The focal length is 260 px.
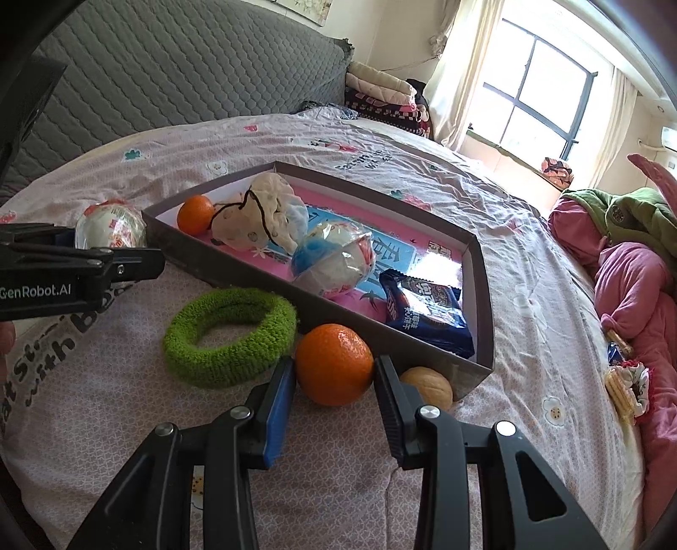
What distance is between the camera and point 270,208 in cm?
19.4

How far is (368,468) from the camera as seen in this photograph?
0.109 metres

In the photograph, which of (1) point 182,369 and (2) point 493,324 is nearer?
(1) point 182,369

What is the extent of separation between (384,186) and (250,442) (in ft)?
1.449

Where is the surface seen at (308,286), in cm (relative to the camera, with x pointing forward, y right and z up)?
(15.6, -1.7, 0.6)

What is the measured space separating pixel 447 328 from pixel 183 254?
19.6cm

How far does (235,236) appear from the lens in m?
0.196

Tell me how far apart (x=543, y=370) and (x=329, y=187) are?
33.7 cm

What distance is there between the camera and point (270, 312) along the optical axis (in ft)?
0.451

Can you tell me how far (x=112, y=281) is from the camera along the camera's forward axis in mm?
95

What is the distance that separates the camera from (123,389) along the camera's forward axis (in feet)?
0.342

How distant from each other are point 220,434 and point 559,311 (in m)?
0.419

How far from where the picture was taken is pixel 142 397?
0.106 metres

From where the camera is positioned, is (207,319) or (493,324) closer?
(207,319)

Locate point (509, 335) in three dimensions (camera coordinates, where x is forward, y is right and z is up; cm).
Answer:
(21.3, 17.0, -3.9)

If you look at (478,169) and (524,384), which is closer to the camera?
(524,384)

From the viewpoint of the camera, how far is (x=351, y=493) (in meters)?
0.098

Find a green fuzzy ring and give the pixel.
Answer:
[230,336]

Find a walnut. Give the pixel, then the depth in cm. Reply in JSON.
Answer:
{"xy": [428, 384], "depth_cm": 12.4}
